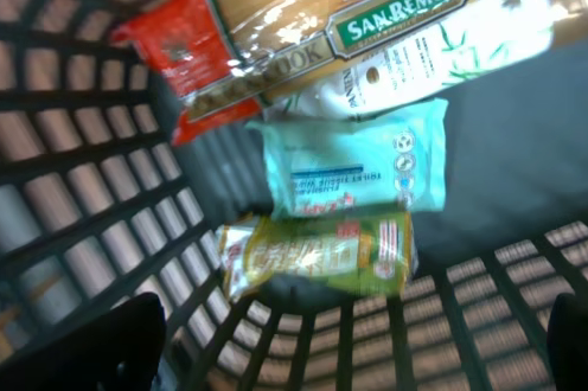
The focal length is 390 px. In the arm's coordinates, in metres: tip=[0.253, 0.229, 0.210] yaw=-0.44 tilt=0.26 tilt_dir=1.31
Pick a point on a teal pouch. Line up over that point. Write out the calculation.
Teal pouch: pixel (343, 165)
Going straight down, the gripper lands at: (358, 181)
Error right in the image ≈ -0.010 m
Error up in the image ≈ 0.011 m
Image right, in the arm's axes = (cos(yaw), sin(yaw)) = (cos(-0.44), sin(-0.44)) = (0.905, -0.426)
Image up, in the arm's axes = (-sin(yaw), cos(yaw)) = (0.426, 0.905)
Move = error right × image right + error up × image up = -0.010 × (0.905, -0.426) + 0.011 × (0.426, 0.905) = (-0.004, 0.014) m
Goal = tip + move = (0.253, 0.229) + (-0.004, 0.014) = (0.249, 0.243) m
Length of the move = √((-0.004)² + 0.014²) = 0.015 m
Lined up already (within 0.02 m)? 0.015 < 0.02, so yes
